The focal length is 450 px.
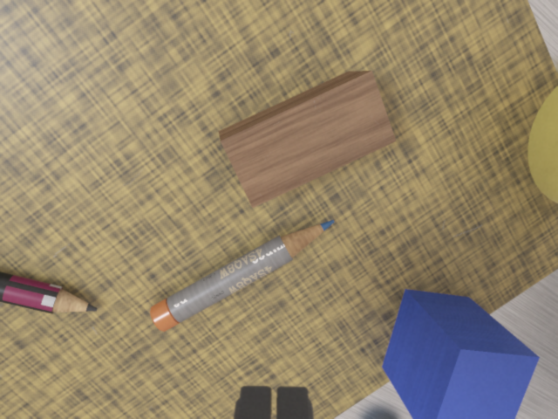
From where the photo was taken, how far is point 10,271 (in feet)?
0.813

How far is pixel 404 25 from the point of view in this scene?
24.2 cm

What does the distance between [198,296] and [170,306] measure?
0.017m

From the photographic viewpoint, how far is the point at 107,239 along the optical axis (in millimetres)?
251

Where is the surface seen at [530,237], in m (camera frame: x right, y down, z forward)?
(0.164, 0.019, 0.293)

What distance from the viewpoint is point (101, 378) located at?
0.902 feet

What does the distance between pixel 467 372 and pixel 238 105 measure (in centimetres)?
18.4

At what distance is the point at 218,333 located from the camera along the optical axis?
0.278 m

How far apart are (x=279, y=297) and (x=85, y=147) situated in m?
0.140

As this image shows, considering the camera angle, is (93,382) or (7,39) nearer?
(7,39)

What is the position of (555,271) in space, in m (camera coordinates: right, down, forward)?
(0.187, 0.042, 0.303)

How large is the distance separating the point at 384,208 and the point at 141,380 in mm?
184

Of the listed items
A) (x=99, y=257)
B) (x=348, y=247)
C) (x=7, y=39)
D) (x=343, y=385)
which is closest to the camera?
(x=7, y=39)

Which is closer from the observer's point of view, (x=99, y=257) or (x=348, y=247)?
(x=99, y=257)

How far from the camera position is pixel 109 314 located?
26.4cm

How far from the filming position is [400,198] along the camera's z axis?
0.888 feet

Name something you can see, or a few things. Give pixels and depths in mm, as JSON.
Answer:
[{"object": "marker", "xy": [233, 277], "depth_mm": 252}, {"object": "block", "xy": [308, 135], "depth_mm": 213}]

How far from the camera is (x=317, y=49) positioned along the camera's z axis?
0.784 feet
